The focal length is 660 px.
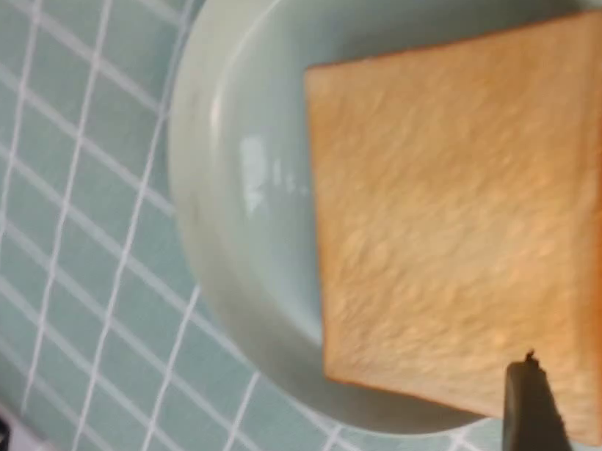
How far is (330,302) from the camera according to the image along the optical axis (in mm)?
272

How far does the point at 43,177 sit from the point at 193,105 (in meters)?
0.14

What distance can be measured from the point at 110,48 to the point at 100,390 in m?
0.21

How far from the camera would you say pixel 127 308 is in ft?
1.30

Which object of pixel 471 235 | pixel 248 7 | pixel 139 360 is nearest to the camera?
pixel 471 235

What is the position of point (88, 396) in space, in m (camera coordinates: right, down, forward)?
(-0.132, 0.108, 0.436)

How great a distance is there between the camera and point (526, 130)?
0.675 feet

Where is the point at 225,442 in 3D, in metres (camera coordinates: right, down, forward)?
(-0.041, 0.120, 0.370)

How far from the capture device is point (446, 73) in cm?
22.1

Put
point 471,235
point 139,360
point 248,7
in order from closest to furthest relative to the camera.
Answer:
point 471,235 → point 248,7 → point 139,360

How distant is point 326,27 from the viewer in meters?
0.27

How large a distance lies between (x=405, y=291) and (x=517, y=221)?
54mm

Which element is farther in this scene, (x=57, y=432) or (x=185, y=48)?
(x=57, y=432)

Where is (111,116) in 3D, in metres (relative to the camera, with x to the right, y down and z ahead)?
(-0.100, -0.058, 0.374)

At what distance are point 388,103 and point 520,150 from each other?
0.174ft

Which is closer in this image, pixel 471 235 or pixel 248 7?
pixel 471 235

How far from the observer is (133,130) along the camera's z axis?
1.195 ft

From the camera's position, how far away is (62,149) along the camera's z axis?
40.4 cm

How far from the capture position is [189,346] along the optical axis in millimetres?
372

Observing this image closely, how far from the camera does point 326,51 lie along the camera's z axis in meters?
0.27

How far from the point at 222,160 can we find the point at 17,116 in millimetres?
161

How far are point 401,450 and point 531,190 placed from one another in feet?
0.48
